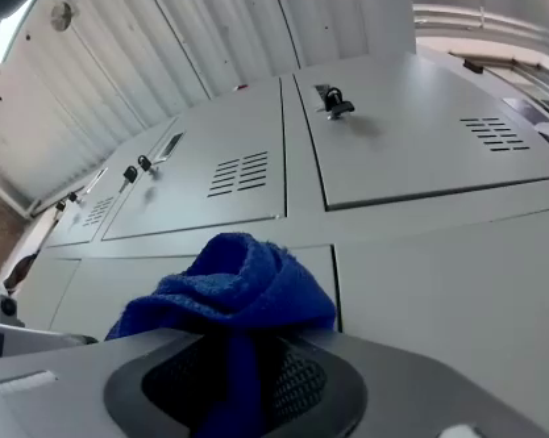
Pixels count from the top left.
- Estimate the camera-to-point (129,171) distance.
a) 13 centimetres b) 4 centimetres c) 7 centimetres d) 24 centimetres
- d) 24 centimetres
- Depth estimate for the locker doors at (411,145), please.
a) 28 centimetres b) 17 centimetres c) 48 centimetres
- b) 17 centimetres
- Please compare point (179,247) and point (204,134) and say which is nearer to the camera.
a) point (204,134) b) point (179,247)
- b) point (179,247)
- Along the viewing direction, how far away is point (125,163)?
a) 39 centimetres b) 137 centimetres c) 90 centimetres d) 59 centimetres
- a) 39 centimetres
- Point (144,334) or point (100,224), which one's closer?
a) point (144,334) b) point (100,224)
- a) point (144,334)
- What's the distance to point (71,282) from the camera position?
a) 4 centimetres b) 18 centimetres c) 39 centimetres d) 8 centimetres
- b) 18 centimetres
